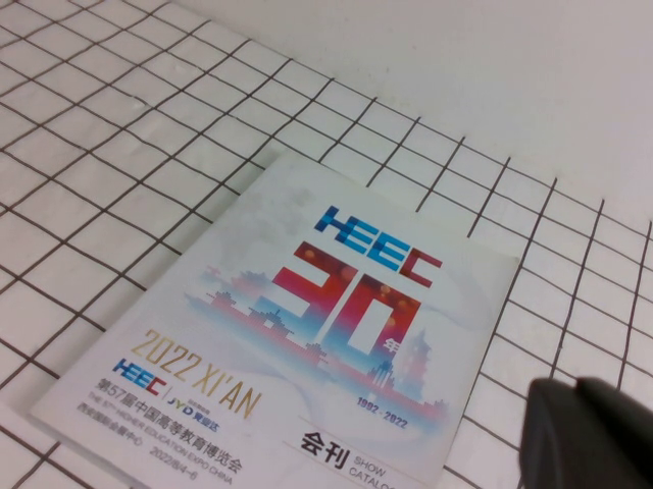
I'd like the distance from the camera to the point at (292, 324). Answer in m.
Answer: 0.424 m
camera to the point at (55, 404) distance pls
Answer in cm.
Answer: 35.5 cm
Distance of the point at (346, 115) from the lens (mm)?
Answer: 617 mm
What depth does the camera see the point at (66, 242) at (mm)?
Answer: 442 mm
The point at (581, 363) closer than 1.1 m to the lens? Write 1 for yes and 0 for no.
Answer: 1
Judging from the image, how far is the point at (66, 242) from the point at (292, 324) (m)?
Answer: 0.171 m
